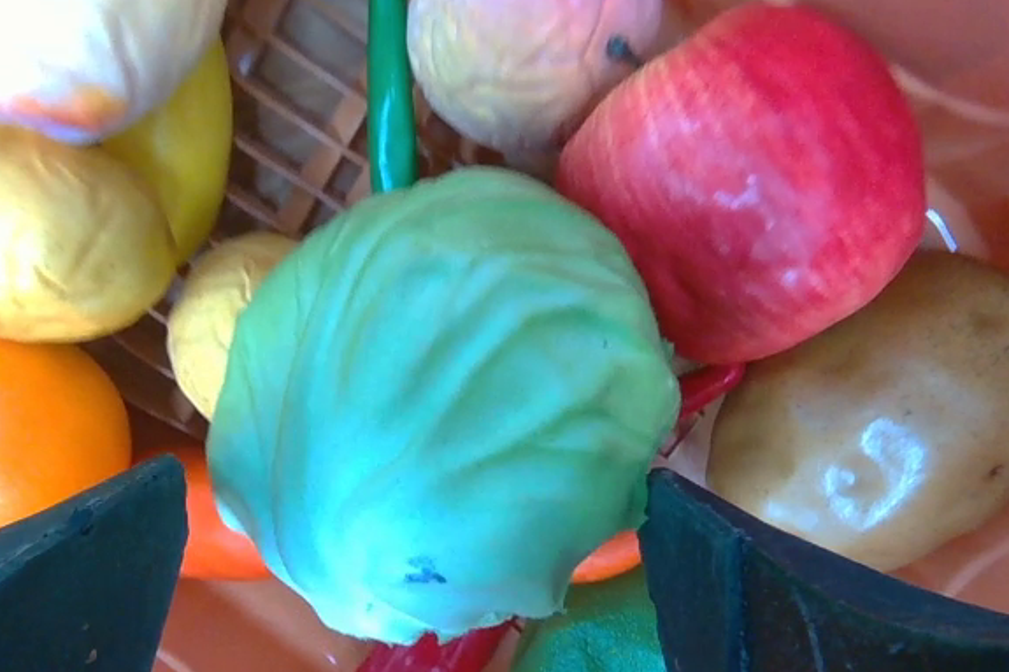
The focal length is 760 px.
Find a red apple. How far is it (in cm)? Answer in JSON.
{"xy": [744, 158], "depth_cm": 14.4}
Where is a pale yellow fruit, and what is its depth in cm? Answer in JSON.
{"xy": [227, 272], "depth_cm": 20.1}
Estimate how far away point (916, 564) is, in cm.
19.4
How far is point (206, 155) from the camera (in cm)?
21.4
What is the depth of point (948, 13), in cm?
14.1
